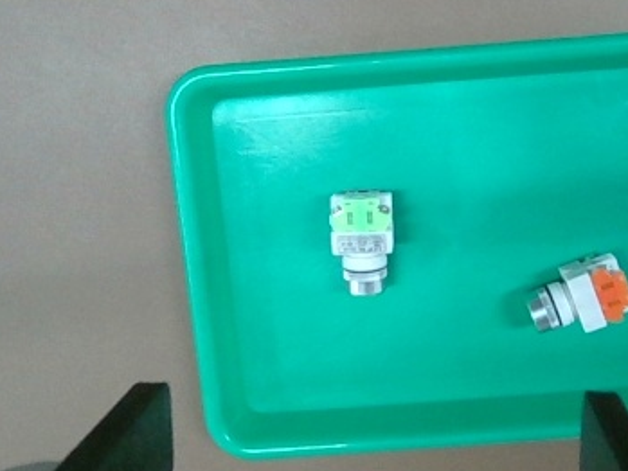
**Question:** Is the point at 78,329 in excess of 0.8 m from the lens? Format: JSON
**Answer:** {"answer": false}

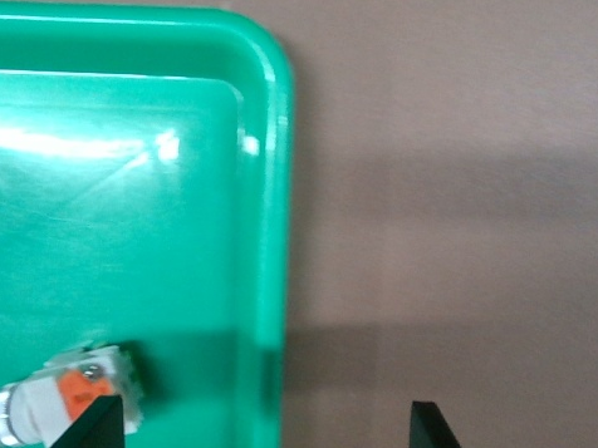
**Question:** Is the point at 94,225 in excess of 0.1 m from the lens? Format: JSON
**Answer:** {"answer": true}

